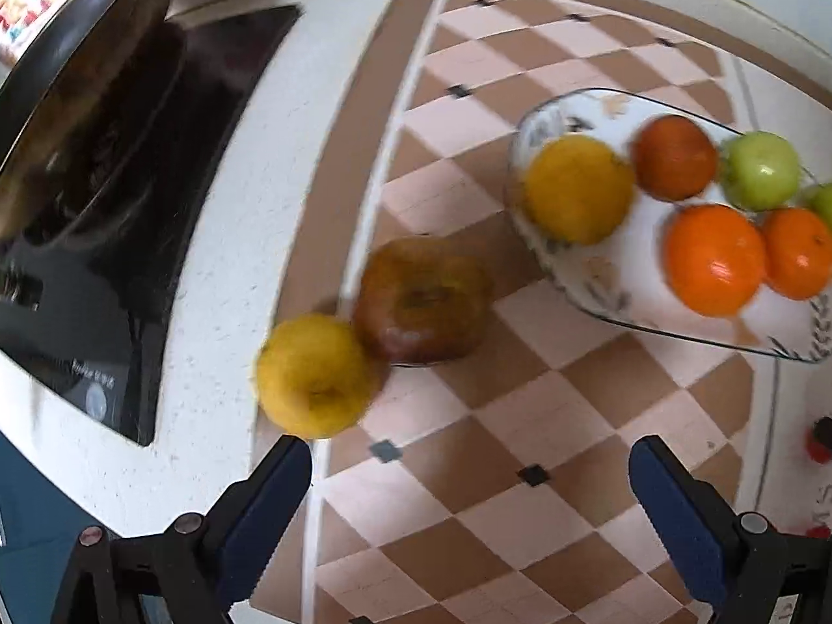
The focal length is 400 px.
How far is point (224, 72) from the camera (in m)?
0.26
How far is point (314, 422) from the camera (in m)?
0.17
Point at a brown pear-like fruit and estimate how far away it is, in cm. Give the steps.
Pixel: (423, 299)
Endpoints: (359, 288), (488, 316)
Apparent size = sqrt((488 - 359)^2 + (316 - 288)^2) = 132 px
Actual size: about 6.0 cm
Depth = focal length * actual size / apparent size = 400 * 6.0 / 132 = 18.2 cm
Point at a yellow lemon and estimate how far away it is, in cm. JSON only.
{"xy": [579, 190], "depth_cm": 17.2}
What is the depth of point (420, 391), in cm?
22.0
